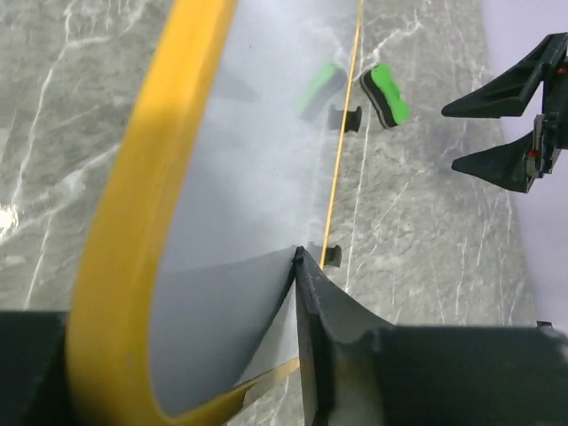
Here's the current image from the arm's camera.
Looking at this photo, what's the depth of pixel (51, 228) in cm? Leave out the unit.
21.0

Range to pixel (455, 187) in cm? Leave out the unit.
51.4

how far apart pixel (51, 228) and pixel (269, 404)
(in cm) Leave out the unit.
20.9

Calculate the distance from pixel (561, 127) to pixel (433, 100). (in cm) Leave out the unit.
20.7

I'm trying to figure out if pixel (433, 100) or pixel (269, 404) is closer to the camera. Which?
pixel (269, 404)

